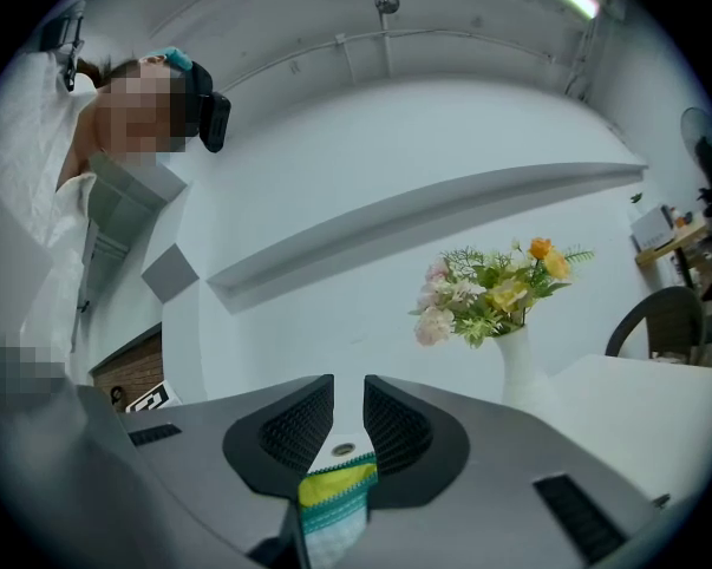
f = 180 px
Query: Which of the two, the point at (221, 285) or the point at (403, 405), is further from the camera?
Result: the point at (221, 285)
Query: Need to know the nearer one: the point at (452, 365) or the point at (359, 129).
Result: the point at (452, 365)
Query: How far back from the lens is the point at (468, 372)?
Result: about 54.0 centimetres
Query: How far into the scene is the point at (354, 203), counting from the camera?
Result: about 64.0 centimetres
